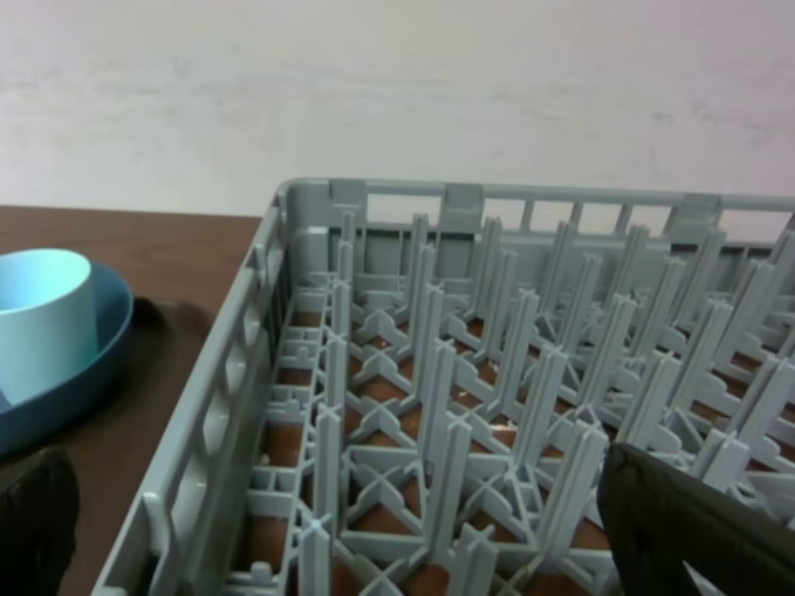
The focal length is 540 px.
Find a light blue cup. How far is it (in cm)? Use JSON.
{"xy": [2, 313], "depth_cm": 27.7}
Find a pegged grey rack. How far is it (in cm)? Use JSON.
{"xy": [520, 325], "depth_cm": 32.6}
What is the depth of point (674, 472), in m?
0.079
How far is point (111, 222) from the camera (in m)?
0.606
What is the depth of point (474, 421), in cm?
32.2
